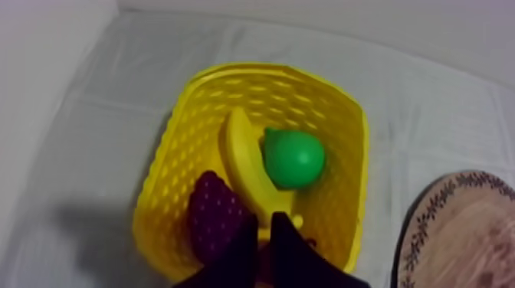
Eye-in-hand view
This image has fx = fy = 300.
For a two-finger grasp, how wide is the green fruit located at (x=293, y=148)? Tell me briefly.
About 7.2 centimeters.
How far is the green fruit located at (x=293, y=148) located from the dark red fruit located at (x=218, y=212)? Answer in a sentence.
My estimate is 11.3 centimeters.
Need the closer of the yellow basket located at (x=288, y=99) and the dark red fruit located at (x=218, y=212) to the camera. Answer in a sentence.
That would be the dark red fruit.
